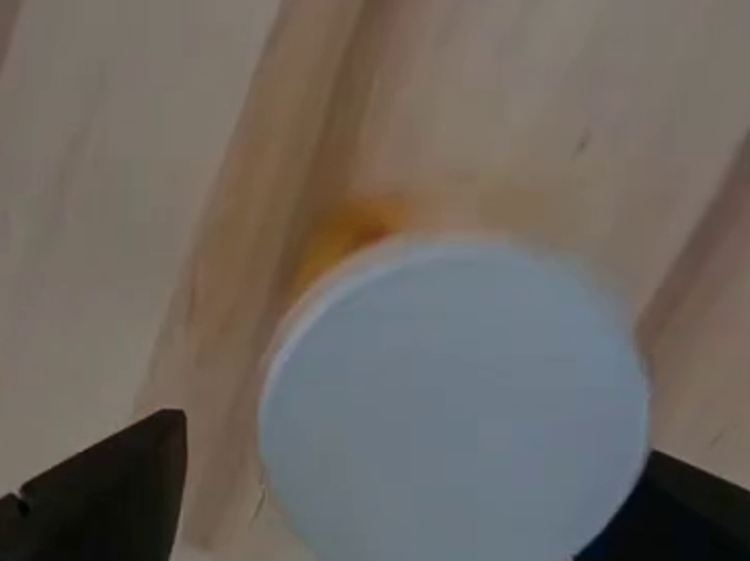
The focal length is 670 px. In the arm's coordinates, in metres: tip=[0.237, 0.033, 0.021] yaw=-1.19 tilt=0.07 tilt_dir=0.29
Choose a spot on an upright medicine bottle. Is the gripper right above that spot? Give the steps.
Upright medicine bottle: pixel (457, 416)
Going straight down, the gripper lands at: (381, 451)
Gap right in the image: about 0.006 m
Gap up in the image: about 0.018 m
Image right, in the arm's axes = (cos(yaw), sin(yaw)) = (cos(-1.19), sin(-1.19)) = (0.372, -0.928)
Image up, in the arm's axes = (-sin(yaw), cos(yaw)) = (0.928, 0.372)
Move = gap right * image right + gap up * image up = 0.006 * (0.372, -0.928) + 0.018 * (0.928, 0.372) = (0.019, 0.001) m
Target = tip + move = (0.237, 0.033) + (0.019, 0.001) = (0.256, 0.034) m
Distance to move = sqrt(0.019^2 + 0.001^2) = 0.019 m
Lined up (within 0.02 m)? 0.019 < 0.02, so yes
